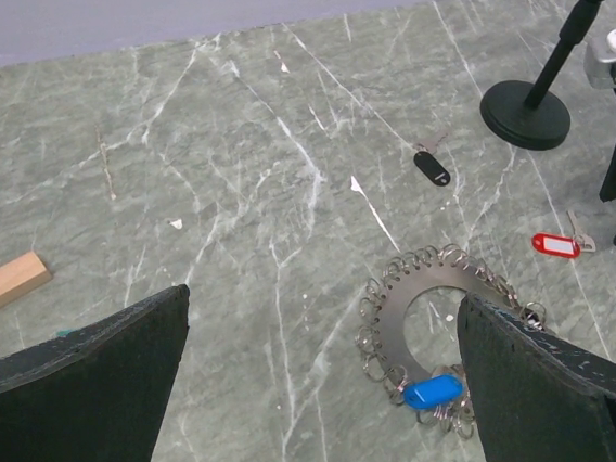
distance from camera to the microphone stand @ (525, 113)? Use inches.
About 21.3 inches.
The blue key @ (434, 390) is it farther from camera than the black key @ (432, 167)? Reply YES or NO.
NO.
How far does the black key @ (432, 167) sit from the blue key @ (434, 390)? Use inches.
About 9.7 inches.
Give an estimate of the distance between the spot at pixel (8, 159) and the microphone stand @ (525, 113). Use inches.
About 21.8 inches.
